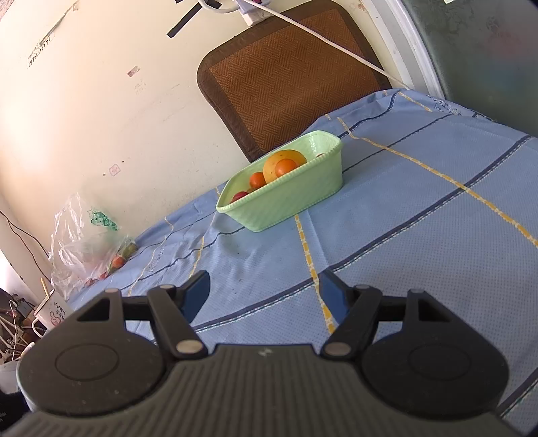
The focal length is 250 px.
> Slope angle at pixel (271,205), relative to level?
74°
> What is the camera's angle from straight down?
65°
